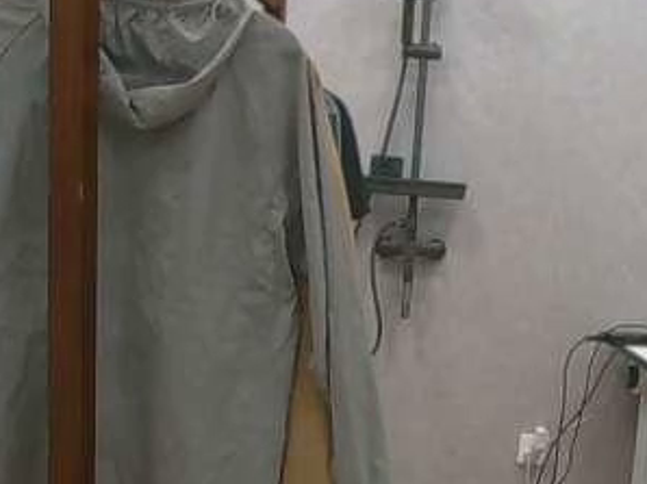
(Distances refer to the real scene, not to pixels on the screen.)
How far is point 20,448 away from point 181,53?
0.484 metres

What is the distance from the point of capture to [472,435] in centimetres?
236.6

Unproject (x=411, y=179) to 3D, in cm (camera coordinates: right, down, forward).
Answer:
(23.9, -16.7, 232.1)

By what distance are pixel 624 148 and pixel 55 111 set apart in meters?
1.768

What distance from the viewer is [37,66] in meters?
1.034

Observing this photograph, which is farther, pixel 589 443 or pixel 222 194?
pixel 589 443

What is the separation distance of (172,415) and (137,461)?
89 millimetres

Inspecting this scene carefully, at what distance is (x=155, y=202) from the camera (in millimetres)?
987

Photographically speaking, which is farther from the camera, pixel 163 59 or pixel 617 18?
pixel 617 18

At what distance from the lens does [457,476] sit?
2.373m

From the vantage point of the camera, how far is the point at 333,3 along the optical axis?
2.388m

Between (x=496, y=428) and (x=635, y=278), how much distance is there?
22.62 inches

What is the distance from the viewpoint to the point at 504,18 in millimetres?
2335

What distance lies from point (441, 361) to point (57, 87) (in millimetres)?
1646

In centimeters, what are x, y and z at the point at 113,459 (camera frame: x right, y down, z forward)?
(-24.3, 25.5, 101.7)

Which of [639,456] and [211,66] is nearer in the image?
[211,66]

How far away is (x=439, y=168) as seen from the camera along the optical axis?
2.363 meters

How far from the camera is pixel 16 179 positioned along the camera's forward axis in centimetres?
102.0

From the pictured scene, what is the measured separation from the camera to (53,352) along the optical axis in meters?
0.925

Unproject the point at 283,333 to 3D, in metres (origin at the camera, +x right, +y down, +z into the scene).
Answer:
(-0.044, 0.104, 0.978)

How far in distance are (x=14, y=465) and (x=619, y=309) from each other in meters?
1.758
